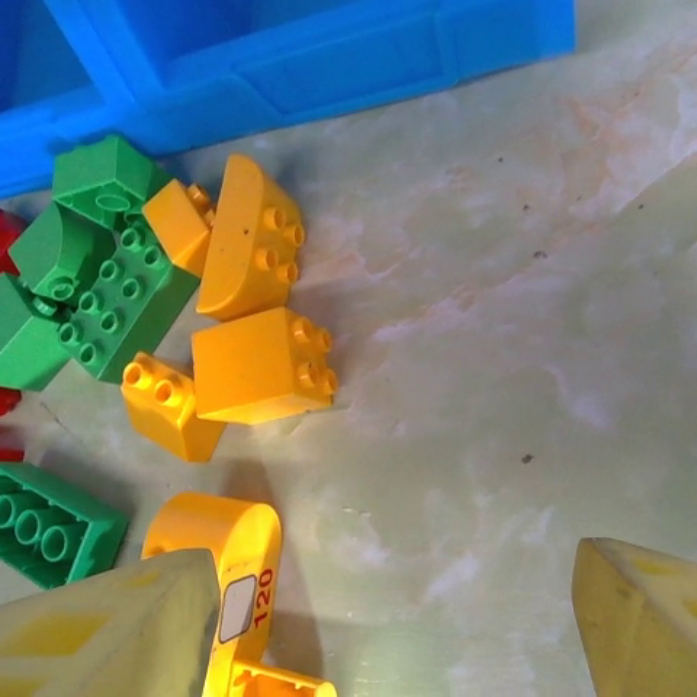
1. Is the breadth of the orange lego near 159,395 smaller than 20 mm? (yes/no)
No
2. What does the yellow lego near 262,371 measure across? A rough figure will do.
Something like 47 mm.
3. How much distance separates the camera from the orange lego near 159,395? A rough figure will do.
Somewhere near 203 mm.
